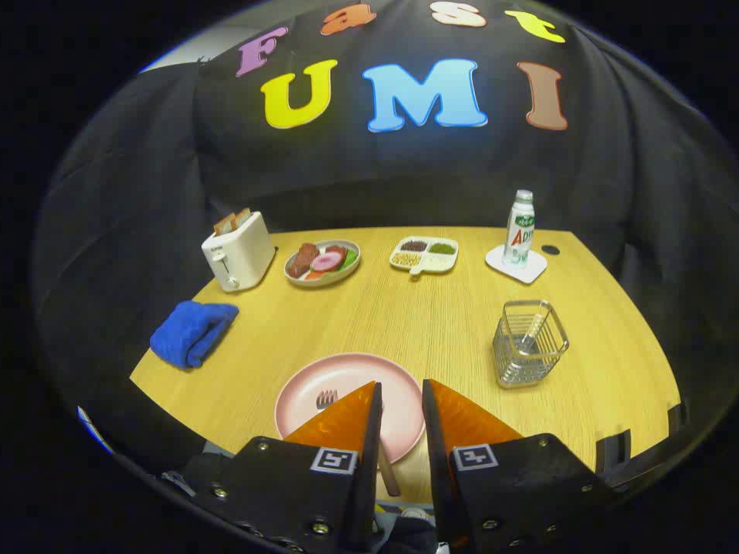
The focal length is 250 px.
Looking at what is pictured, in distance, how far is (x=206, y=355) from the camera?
1.308 feet

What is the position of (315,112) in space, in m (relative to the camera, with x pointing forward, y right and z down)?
(0.672, -0.206, -0.638)

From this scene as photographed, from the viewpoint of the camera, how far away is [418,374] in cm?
32.4

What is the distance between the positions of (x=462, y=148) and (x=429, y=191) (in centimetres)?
20.2

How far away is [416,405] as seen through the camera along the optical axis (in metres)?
0.269

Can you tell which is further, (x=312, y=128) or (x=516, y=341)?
(x=312, y=128)

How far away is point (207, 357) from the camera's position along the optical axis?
39.5 centimetres

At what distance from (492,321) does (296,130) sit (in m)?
0.908

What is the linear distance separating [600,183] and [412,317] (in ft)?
2.974

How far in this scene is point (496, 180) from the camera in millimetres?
697

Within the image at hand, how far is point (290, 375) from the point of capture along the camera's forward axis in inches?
13.73

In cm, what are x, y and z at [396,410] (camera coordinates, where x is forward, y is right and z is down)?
(27.0, 2.9, 18.9)

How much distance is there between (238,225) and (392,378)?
0.542m

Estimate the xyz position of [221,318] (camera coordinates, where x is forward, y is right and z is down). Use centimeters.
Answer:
(44.3, -30.3, 9.2)

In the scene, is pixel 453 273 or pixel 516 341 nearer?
pixel 516 341

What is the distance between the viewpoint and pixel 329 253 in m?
0.655

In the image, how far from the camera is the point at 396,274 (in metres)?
0.575

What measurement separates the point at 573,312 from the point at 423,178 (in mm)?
633

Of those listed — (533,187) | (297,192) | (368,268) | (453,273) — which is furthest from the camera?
(297,192)

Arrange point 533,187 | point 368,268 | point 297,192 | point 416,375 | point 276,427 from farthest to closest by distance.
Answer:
point 297,192
point 533,187
point 368,268
point 416,375
point 276,427

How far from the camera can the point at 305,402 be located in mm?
296

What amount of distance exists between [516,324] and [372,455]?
1.095 ft

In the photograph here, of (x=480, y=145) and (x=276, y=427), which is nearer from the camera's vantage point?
(x=276, y=427)
